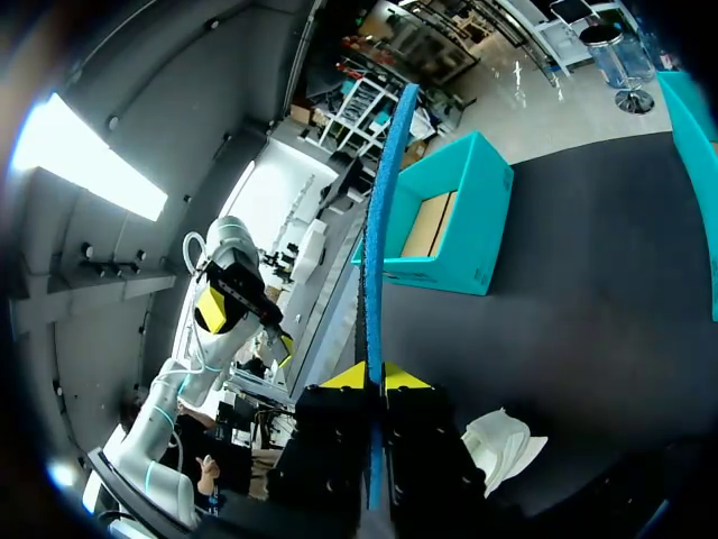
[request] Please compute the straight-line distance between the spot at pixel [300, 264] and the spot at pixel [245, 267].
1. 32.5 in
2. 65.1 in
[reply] 2.
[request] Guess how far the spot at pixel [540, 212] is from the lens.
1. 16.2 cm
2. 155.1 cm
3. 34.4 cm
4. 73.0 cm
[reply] 3.
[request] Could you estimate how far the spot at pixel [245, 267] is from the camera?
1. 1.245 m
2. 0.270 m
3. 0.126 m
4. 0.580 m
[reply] 2.
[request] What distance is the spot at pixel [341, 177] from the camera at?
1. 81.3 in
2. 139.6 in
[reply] 2.
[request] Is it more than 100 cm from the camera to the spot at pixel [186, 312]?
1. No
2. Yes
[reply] 2.
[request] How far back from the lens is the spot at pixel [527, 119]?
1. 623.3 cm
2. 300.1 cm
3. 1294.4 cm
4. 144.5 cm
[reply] 4.
